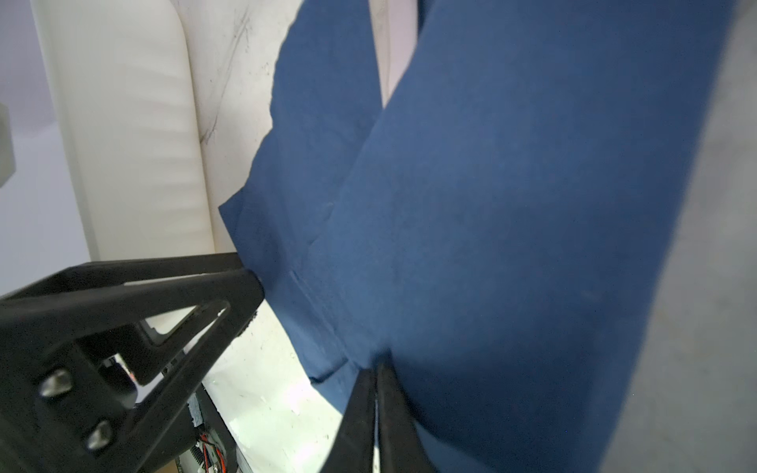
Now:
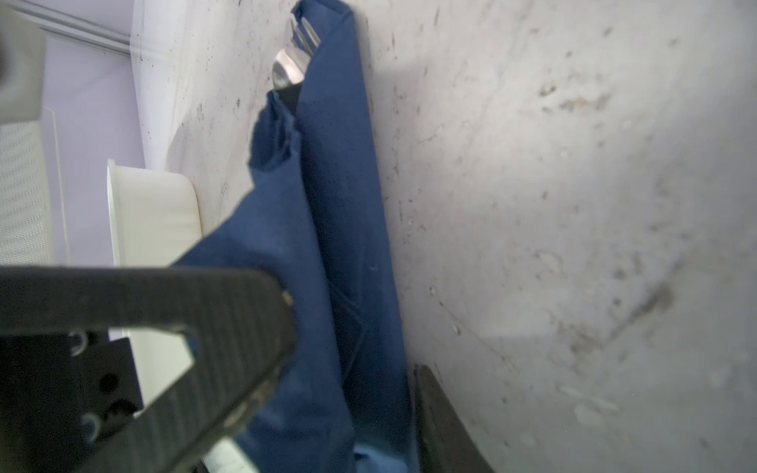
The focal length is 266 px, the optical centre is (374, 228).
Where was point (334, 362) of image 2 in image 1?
moved
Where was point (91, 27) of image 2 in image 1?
out of view
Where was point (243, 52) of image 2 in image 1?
out of view
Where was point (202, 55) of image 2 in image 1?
out of view
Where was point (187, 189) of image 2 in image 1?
[168, 21]
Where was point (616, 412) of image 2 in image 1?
out of view
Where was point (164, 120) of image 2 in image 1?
out of view
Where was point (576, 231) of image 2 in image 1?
out of view
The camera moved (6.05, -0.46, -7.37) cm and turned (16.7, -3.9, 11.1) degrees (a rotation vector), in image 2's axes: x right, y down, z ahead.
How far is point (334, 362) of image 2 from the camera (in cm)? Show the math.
Same point in image 1: it moved, so can't triangulate
Depth by eye ≈ 6.8 cm
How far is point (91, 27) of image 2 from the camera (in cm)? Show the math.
Same point in image 1: out of view, so can't triangulate
Depth by eye ≈ 52.9 cm
